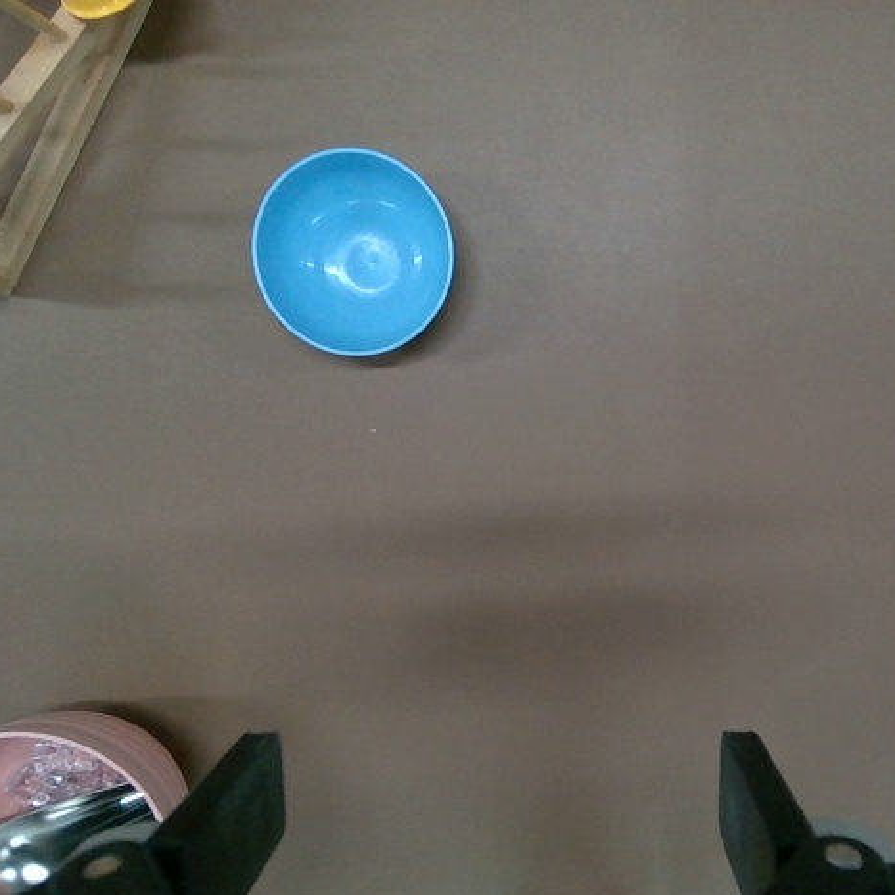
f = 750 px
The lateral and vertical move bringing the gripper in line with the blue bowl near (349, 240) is 132 mm to the left and 191 mm up.
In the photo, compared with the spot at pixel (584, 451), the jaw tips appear lower.
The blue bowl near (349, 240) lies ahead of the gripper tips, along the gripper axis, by 376 mm.
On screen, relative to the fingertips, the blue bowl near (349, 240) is higher.
